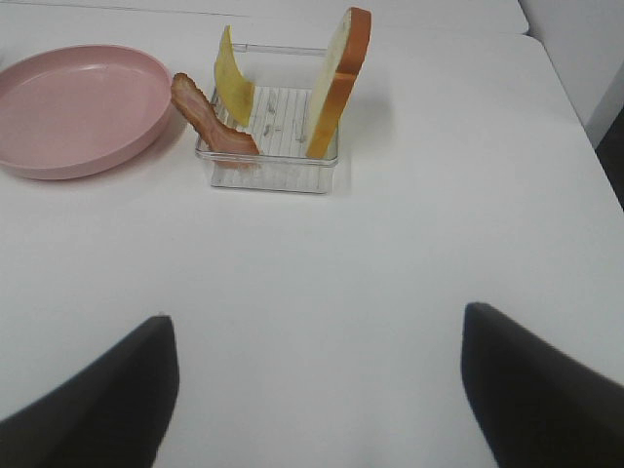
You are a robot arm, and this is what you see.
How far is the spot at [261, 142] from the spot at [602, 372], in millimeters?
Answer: 367 millimeters.
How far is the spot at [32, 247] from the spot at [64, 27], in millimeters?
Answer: 368 millimeters.
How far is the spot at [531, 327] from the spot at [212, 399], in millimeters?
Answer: 250 millimeters.
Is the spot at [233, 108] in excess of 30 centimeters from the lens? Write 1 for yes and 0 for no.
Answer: 1
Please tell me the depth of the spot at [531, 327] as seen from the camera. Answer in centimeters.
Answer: 38.7 centimeters.
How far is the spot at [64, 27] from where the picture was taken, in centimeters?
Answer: 65.3 centimeters.
